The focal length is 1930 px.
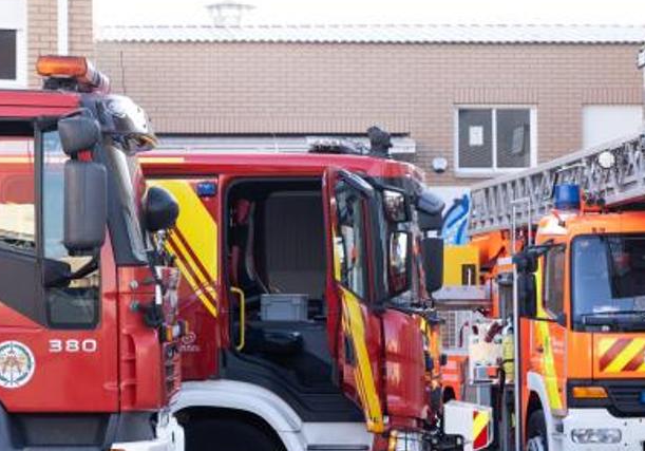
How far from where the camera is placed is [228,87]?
29.7 metres

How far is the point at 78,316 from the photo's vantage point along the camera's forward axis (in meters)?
9.56

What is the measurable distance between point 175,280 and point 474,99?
20.1m

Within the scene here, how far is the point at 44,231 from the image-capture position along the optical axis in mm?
9507

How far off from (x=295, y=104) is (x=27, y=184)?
66.9 ft

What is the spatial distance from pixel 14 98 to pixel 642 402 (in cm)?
928

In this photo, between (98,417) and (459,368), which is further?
(459,368)

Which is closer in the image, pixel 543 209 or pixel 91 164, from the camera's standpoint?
pixel 91 164

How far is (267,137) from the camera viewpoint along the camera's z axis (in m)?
29.9

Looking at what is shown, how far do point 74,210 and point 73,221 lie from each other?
50 millimetres

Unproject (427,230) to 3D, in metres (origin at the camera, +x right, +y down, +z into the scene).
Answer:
(0.73, 0.04, 13.59)

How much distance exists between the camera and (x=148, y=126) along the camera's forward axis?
1040cm

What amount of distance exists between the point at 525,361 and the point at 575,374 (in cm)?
170

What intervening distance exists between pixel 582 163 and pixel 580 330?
7.54ft

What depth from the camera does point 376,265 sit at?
1267 centimetres

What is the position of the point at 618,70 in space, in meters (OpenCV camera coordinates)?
(4.63, -2.43, 30.73)

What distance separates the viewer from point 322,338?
42.0 ft

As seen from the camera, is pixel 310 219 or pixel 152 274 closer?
pixel 152 274

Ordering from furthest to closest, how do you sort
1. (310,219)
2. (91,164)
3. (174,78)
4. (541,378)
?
(174,78) → (541,378) → (310,219) → (91,164)

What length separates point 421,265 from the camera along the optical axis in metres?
13.5

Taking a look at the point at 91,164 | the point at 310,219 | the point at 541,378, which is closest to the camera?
the point at 91,164

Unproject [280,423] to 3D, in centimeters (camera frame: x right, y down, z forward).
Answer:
(-27, 128, 1253)

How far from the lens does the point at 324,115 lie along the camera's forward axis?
98.0 ft
